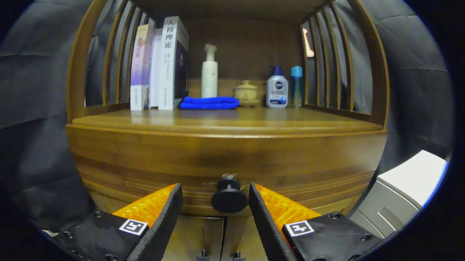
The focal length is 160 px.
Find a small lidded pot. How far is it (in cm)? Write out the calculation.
Pixel: (246, 92)
Edge pixels: (233, 93), (261, 93)
Span in pixels = 261 - 233 = 28 px
Real span ≈ 7.8 cm
Distance from the camera = focal length × real span / span in pixels = 160 × 7.8 / 28 = 44.6 cm
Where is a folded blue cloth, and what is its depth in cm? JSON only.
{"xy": [209, 102], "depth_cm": 35.1}
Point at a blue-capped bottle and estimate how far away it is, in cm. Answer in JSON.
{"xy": [296, 85], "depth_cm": 41.6}
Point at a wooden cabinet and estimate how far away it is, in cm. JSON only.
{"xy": [227, 155], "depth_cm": 17.0}
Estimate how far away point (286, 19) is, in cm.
41.7
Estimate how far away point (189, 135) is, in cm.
16.9
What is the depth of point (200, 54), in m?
0.483
